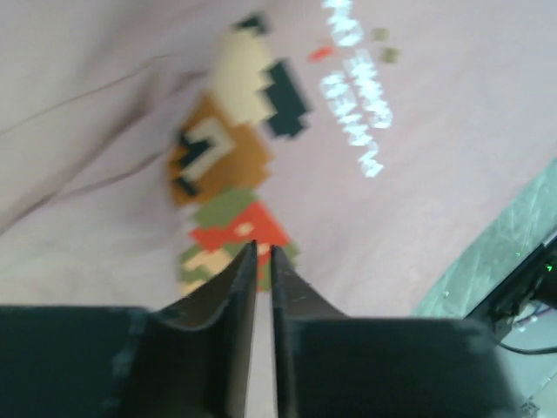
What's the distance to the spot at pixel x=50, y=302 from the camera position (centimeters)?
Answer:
around 15.5 centimeters
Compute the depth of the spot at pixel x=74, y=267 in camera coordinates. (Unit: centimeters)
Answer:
around 15.4 centimeters
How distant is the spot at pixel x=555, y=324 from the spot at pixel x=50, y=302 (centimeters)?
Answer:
around 71.8 centimeters
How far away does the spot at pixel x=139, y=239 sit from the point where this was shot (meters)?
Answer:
around 0.164 meters
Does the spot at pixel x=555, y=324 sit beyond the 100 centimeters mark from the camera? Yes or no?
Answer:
no
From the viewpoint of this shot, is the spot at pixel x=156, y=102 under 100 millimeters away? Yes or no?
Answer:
no
